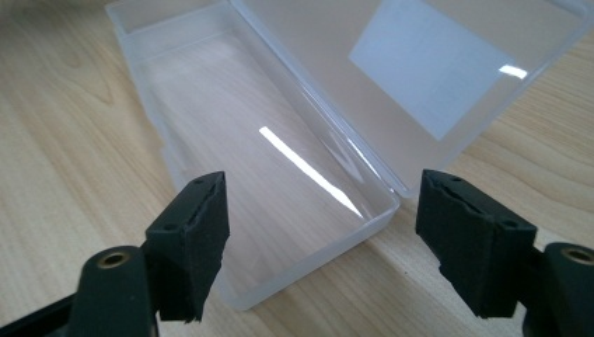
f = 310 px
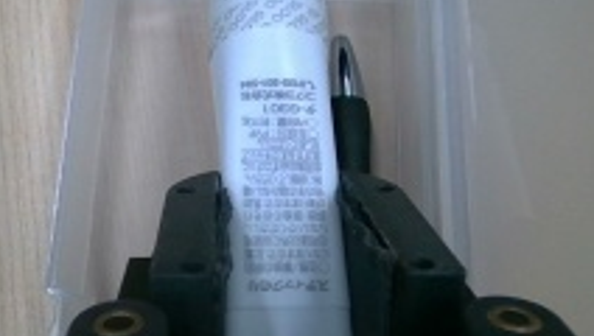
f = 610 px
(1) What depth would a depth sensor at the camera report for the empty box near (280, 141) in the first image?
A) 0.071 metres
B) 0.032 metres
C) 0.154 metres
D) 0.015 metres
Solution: C)
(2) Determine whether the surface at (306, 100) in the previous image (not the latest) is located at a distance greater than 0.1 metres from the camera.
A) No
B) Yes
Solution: B)
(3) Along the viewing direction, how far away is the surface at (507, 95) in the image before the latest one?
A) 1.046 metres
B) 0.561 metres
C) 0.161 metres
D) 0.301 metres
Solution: C)
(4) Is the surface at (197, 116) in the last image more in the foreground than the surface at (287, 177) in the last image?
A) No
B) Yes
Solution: A)
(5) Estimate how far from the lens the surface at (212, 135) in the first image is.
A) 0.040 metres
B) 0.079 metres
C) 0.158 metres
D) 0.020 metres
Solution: C)
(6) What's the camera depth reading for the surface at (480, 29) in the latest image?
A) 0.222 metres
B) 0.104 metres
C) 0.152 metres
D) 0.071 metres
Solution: C)
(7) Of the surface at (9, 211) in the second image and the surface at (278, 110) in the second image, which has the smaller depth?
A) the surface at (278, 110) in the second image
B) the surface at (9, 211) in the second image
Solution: A)
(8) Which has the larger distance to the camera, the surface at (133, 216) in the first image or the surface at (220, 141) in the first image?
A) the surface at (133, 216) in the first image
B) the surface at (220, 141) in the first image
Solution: B)
